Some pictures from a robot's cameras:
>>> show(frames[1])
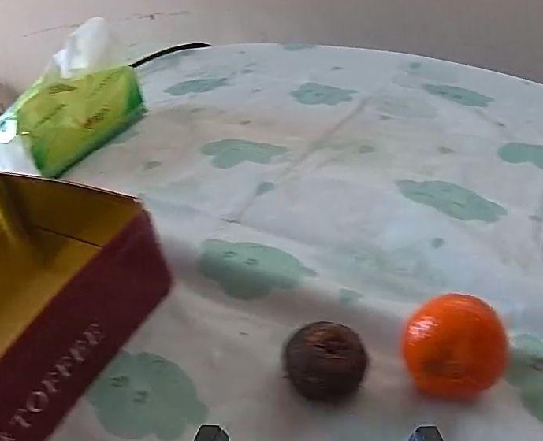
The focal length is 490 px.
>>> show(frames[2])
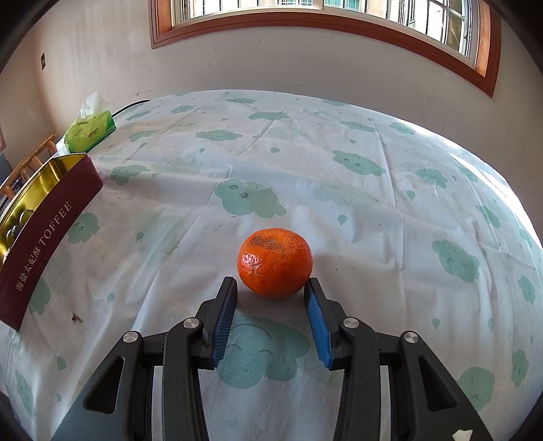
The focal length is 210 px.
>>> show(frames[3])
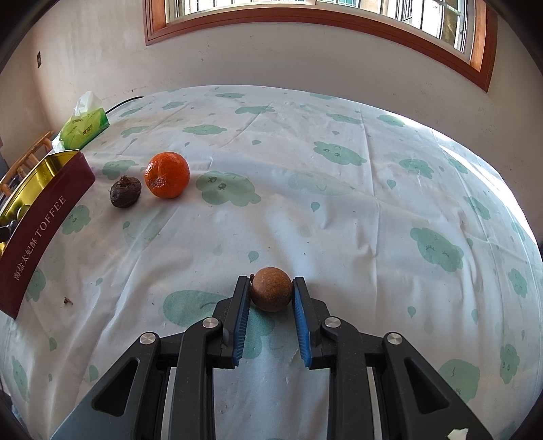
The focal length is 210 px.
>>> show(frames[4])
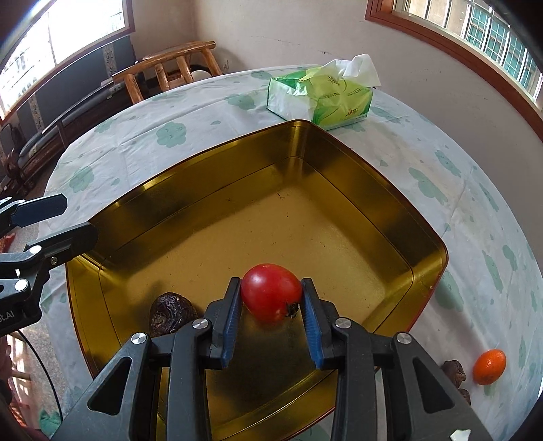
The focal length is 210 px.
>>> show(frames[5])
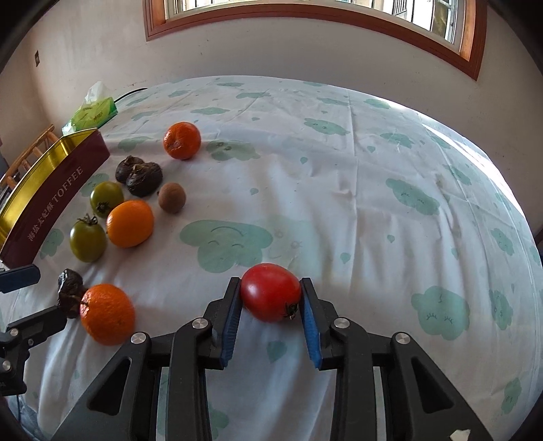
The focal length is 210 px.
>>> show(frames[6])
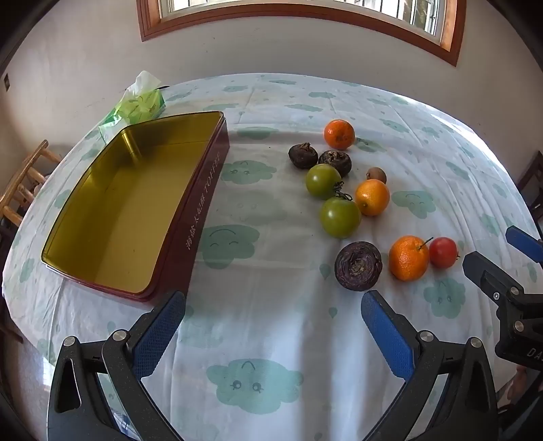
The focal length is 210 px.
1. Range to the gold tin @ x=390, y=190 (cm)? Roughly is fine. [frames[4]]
14 cm
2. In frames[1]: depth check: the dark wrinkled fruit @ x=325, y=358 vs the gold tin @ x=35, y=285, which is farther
the gold tin
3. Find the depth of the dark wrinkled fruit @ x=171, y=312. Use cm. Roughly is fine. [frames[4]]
11 cm
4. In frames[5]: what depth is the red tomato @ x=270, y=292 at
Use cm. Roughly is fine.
10 cm
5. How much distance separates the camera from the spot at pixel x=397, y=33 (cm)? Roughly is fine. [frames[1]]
85 cm
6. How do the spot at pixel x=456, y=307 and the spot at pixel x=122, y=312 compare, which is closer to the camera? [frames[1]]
the spot at pixel x=456, y=307
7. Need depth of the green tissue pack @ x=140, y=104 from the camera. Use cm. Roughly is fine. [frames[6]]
29 cm
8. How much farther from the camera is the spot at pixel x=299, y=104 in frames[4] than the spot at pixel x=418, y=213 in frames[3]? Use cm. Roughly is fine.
5 cm
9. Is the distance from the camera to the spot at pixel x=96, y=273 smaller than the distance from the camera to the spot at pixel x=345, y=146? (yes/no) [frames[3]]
yes
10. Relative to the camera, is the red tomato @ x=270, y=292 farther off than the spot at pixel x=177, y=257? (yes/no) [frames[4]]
no
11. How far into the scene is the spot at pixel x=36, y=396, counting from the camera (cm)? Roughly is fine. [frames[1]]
18 cm
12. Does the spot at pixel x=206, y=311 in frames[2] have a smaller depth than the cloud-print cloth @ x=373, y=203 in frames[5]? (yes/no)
yes
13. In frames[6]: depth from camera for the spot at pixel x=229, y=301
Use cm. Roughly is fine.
15 cm
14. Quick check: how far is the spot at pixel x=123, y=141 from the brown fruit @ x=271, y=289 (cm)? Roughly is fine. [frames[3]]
34 cm
